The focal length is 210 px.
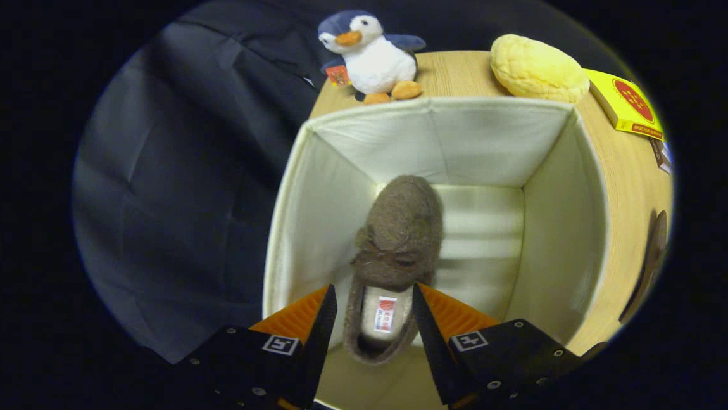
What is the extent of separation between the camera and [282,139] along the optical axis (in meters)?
0.703

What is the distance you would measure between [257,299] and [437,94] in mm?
820

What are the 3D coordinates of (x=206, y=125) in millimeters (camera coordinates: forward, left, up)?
(488, 525, 297)

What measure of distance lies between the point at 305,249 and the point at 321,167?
7.6cm

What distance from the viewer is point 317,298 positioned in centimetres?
12.5

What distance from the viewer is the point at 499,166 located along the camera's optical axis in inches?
6.23

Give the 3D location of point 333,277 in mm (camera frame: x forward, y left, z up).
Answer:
(183, 29, -77)

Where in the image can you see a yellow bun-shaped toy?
[537, 70]

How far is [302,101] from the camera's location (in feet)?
2.206

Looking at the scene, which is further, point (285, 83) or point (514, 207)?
point (285, 83)

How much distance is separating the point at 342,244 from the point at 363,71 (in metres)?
0.299

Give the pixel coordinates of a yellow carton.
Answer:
[625,104]

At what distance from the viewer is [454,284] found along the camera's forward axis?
21.1cm

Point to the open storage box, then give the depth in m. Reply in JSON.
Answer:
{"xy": [316, 222], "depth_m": 0.160}

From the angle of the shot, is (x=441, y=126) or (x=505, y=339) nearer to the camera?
(x=505, y=339)

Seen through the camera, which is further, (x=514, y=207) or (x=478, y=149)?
(x=514, y=207)

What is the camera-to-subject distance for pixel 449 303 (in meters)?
0.106

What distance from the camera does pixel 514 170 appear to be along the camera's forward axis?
6.23 inches

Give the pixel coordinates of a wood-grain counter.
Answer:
(625, 183)

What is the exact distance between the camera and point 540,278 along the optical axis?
0.117 meters
